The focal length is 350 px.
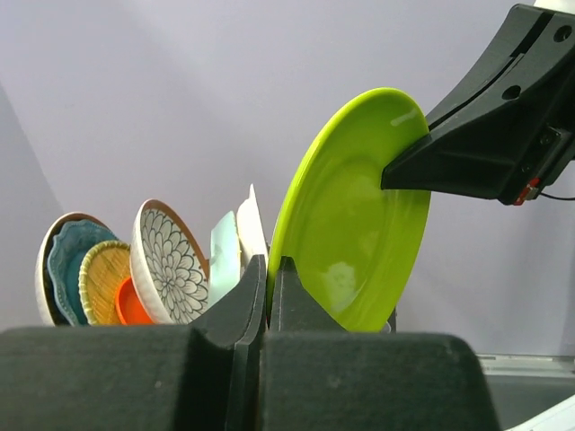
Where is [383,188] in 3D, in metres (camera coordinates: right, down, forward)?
(0.055, -0.019, 0.206)

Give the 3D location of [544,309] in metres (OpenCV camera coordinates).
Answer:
(0.512, 0.180, 0.701)

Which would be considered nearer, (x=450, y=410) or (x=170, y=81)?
(x=450, y=410)

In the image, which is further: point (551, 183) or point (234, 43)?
point (234, 43)

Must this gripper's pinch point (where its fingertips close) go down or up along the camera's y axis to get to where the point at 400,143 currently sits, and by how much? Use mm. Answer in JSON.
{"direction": "up", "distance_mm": 62}

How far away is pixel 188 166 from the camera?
2.219ft

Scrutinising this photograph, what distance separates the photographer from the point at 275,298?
9.6 cm

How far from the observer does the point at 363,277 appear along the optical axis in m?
0.218

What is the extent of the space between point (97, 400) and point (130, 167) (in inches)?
28.86

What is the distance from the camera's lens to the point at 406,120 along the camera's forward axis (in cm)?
18.4

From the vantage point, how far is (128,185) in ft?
2.322

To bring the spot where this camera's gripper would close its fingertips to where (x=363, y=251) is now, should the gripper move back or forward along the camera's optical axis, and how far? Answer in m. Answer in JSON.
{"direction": "forward", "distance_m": 0.064}

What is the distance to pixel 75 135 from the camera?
0.671m

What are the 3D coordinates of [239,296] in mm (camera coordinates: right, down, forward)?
(-14, 21, 97)

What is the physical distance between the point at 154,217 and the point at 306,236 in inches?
13.25

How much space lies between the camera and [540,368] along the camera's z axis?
0.705 meters

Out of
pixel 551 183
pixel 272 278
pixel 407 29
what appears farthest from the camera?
pixel 407 29

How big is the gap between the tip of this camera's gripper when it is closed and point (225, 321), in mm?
70

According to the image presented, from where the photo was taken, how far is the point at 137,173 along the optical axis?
694 mm

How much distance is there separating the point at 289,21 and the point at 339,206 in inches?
18.79

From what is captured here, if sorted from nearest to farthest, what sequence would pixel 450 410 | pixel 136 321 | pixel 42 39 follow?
pixel 450 410 → pixel 136 321 → pixel 42 39

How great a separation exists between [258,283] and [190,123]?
0.590m

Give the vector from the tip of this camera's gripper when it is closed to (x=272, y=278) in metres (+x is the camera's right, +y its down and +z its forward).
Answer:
(0.001, 0.001, -0.031)

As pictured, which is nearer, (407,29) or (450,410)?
(450,410)

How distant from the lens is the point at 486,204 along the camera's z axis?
62.4 centimetres

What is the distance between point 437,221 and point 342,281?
1.680ft

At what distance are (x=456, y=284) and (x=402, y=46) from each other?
458mm
